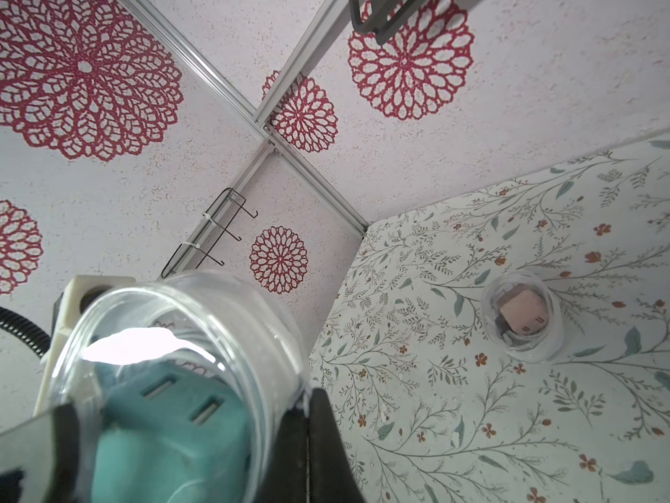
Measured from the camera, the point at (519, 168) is 56.0 centimetres away.
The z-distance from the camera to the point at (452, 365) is 42.1 centimetres.
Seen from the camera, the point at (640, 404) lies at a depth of 28.0 centimetres.
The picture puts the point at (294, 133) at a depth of 73.0 centimetres.
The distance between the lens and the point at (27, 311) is 45.0 centimetres.
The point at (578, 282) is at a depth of 37.2 centimetres.
